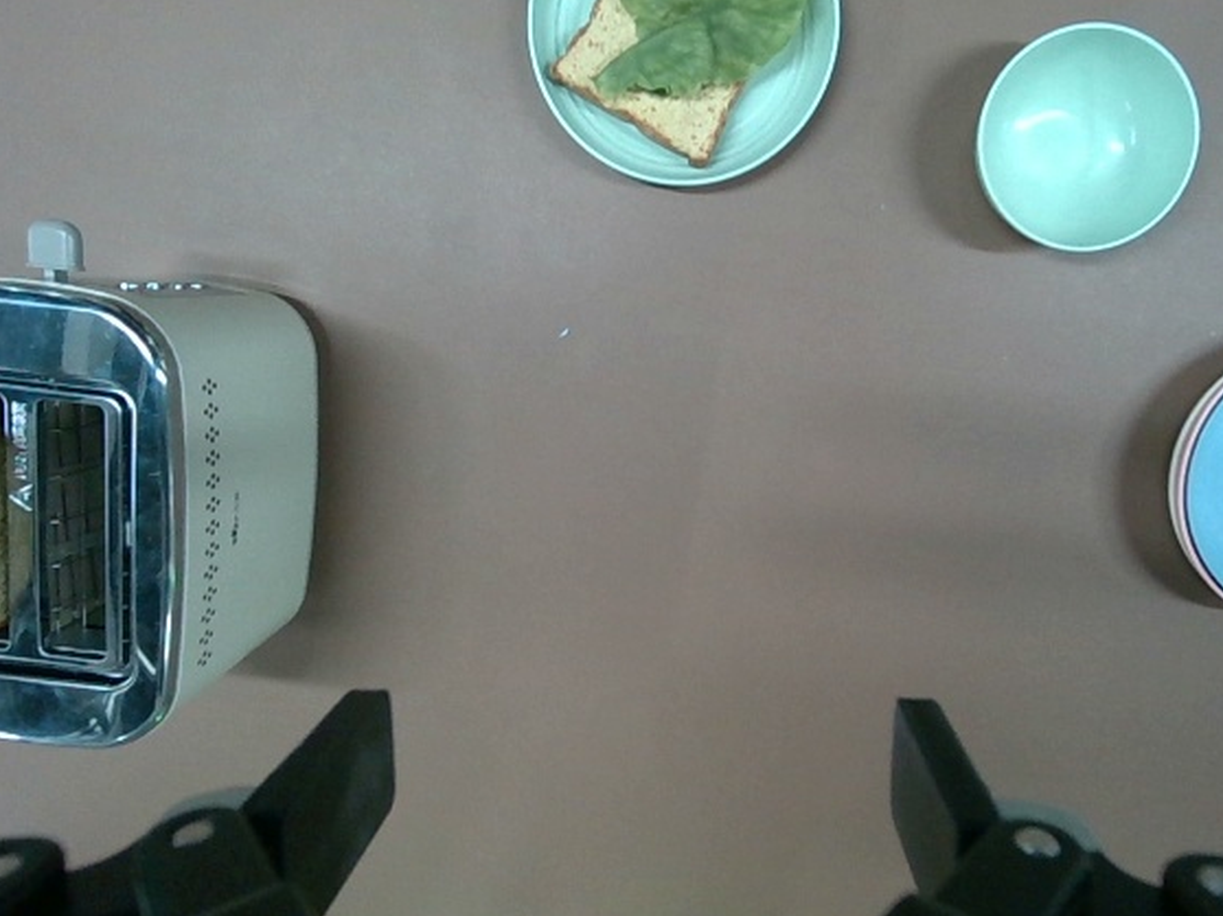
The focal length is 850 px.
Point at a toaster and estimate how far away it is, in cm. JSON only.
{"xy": [152, 404], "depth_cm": 42.9}
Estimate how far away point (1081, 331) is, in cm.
58.5
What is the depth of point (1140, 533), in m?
0.606
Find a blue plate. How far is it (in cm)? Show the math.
Pixel: (781, 97)
Opposite edges: (529, 37), (838, 37)
Size in the image = 838 − 529 = 309 px
Physical size ≈ 19.9 cm
Depth = focal length × physical size ÷ size in the image = 850 × 19.9 ÷ 309 = 54.7 cm
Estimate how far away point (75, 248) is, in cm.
46.8
